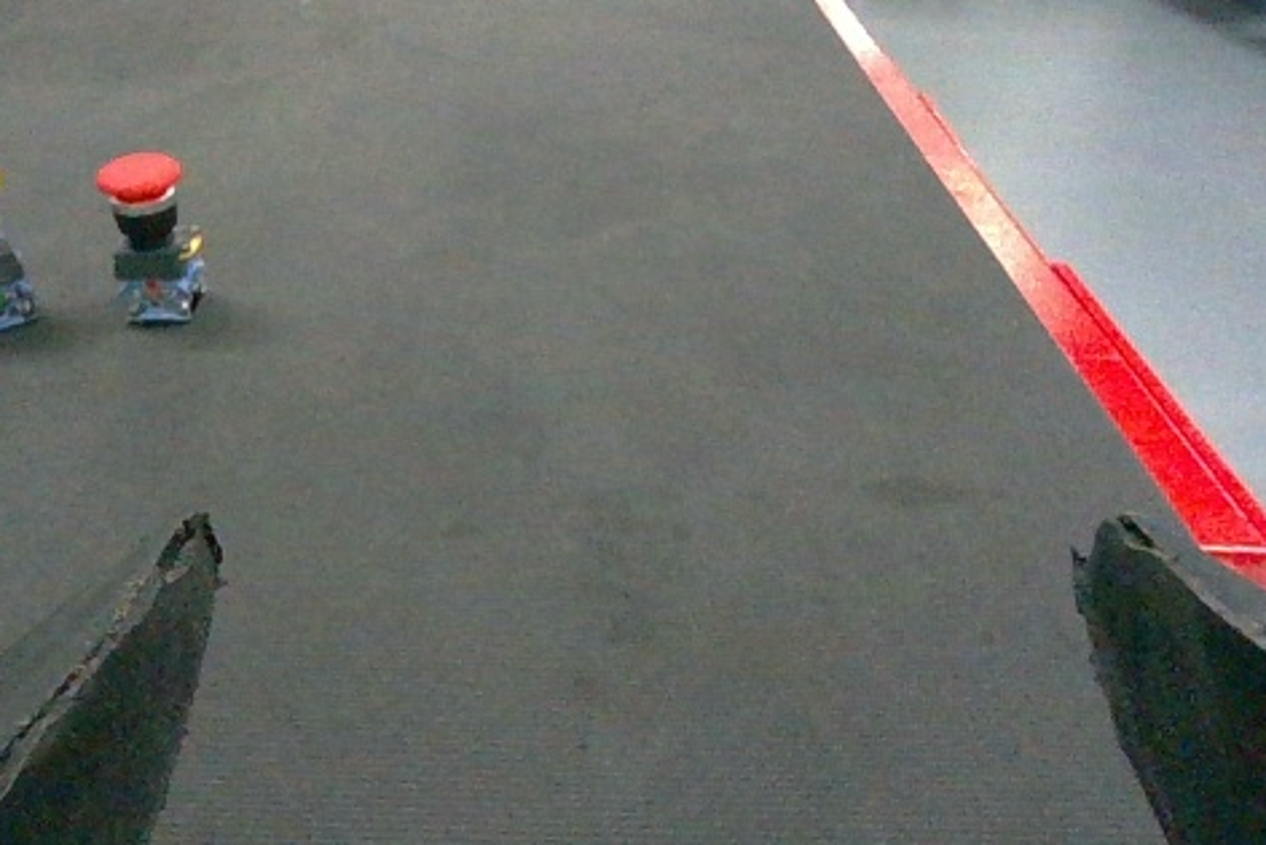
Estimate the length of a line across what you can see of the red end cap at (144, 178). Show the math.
Physical span ≈ 3.7 cm
Opposite edges: (97, 178), (178, 178)
Span in the image = 178 - 97 = 81 px
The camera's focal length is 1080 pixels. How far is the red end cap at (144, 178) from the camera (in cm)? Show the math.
Depth = focal length × physical span / span in the image = 1080 × 3.7 / 81 = 49.3 cm
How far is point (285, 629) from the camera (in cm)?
37.1
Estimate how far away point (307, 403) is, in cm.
48.0
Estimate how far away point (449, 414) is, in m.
0.475
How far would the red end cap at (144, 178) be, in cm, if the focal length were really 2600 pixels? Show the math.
Depth = focal length × physical span / span in the image = 2600 × 3.7 / 81 = 118.8 cm
